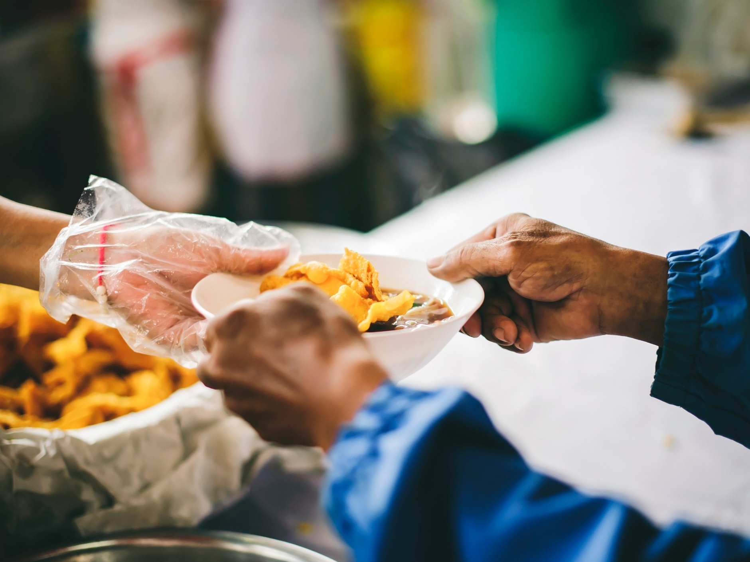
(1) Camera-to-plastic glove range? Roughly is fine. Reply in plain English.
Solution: I'd estimate 0.51 metres.
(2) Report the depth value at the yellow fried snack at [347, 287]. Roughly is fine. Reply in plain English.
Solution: Its depth is about 0.48 metres.
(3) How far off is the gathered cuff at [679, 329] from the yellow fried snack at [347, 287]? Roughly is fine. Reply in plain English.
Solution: About 0.19 metres, straight-line.
